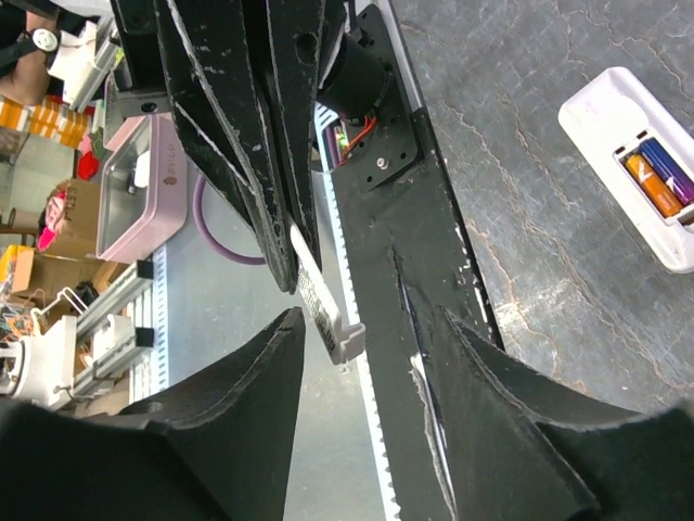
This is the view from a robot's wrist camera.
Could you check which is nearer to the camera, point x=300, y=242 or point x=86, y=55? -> point x=300, y=242
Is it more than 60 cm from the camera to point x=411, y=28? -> nope
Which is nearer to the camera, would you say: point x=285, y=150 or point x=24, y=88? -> point x=285, y=150
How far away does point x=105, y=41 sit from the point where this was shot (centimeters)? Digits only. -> 114.2
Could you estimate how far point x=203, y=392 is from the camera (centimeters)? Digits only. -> 8.1
